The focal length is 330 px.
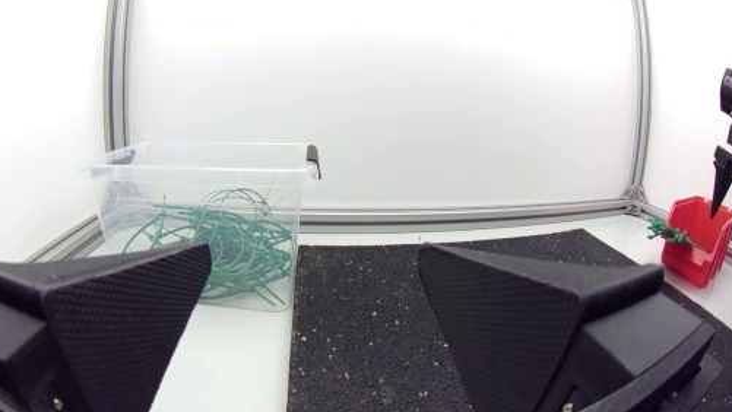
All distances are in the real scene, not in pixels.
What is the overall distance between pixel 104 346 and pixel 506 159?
745 mm

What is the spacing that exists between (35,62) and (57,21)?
8.4cm

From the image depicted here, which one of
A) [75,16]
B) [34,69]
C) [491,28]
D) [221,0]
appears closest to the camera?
[34,69]

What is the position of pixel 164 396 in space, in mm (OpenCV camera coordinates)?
(-162, 173, 213)

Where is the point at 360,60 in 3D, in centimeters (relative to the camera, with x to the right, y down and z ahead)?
(-0.5, -26.5, 56.7)

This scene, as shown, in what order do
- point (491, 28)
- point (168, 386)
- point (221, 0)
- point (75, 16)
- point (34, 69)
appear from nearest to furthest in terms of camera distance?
point (168, 386) → point (34, 69) → point (75, 16) → point (221, 0) → point (491, 28)

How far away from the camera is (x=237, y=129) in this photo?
56.7 centimetres

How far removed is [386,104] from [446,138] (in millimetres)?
141

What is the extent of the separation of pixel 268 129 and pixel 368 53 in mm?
236

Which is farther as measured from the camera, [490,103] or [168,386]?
[490,103]

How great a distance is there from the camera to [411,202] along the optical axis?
2.208 ft

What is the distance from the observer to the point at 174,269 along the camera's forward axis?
0.07 meters

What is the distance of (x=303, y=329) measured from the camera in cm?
32.8

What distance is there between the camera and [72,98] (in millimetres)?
362

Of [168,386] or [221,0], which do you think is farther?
[221,0]

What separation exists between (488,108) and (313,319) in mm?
537

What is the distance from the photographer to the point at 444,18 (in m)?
0.57

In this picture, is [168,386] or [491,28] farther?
[491,28]

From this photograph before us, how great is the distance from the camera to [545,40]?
24.27 inches

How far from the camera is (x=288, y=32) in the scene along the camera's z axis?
0.53 meters

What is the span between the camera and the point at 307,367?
0.28 metres

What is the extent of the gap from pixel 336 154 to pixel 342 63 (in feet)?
0.56

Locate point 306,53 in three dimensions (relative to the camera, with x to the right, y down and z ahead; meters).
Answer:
(-0.103, -0.275, 0.546)
